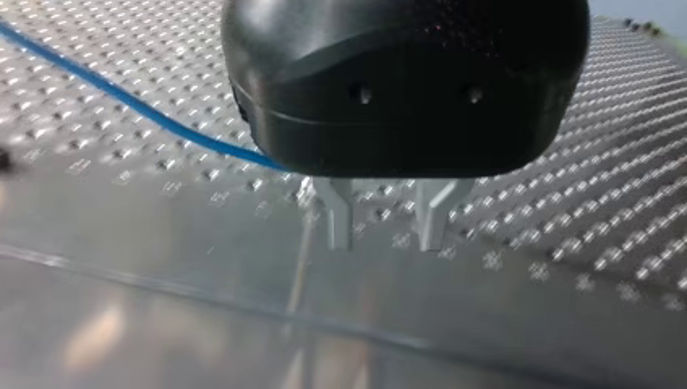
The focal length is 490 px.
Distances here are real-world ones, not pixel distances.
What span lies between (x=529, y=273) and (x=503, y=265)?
0.01 metres

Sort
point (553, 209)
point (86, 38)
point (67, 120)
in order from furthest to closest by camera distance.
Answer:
point (86, 38) > point (553, 209) > point (67, 120)

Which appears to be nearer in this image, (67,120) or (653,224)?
(67,120)

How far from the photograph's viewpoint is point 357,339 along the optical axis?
0.534 feet

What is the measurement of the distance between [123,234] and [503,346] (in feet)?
0.47

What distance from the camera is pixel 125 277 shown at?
0.17 meters

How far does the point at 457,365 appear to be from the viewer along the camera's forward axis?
162 mm

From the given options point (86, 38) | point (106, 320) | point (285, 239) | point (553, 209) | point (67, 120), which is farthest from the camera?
point (86, 38)

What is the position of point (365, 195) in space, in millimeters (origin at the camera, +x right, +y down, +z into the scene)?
(8, -5, 232)

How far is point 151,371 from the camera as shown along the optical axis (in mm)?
139

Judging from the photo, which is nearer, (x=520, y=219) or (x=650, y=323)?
(x=650, y=323)

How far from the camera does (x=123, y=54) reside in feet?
1.01

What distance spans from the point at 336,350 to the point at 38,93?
206 mm

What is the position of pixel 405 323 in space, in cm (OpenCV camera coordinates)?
(2.0, 4.1, 17.3)

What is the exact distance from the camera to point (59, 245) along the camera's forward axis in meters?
0.17

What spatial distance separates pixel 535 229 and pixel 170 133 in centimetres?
18.3

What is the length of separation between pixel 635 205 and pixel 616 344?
0.401 ft

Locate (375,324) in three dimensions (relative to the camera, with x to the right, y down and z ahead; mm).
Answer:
(9, 41, 169)

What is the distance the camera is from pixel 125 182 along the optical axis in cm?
20.5

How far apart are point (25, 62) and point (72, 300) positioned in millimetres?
188

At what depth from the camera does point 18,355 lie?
0.14 metres

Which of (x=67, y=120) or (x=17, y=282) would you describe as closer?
(x=17, y=282)

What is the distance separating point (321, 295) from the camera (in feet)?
0.57
